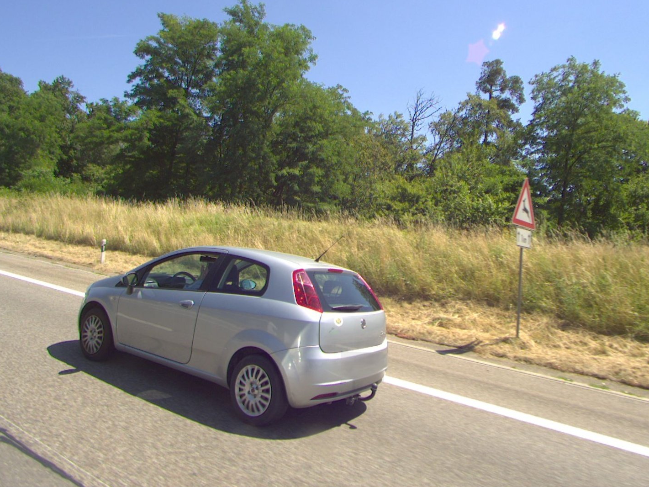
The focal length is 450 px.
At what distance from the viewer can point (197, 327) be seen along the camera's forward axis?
14.1 ft

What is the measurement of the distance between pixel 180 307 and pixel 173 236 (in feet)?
51.1

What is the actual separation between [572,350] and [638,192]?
31297mm

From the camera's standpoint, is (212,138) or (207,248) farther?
(212,138)

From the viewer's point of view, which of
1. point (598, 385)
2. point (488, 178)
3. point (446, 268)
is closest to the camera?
point (598, 385)

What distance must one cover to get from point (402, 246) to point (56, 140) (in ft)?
214

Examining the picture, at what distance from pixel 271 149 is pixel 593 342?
2566 cm

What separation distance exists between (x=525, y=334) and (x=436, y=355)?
258 centimetres

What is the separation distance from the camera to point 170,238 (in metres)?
18.6

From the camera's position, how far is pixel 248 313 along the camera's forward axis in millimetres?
4037

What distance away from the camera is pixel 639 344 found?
28.4 ft

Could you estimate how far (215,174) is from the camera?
31.5 metres

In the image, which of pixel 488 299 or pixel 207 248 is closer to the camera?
pixel 488 299

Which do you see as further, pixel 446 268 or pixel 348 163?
pixel 348 163

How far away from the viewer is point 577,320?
380 inches

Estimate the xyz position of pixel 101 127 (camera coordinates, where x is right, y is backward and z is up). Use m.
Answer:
(-16.54, -35.36, 8.32)

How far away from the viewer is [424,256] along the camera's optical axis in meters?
13.1

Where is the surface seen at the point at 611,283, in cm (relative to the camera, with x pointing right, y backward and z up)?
(661, -989, -87)

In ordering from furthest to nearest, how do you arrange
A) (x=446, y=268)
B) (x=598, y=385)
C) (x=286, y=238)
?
(x=286, y=238) > (x=446, y=268) > (x=598, y=385)

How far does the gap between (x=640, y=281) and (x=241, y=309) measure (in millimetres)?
9484

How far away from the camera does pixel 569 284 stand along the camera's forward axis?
10.3 meters

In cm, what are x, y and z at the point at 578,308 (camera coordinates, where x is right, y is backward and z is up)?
(573, -972, -140)

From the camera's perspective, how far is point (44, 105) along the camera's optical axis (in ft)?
204
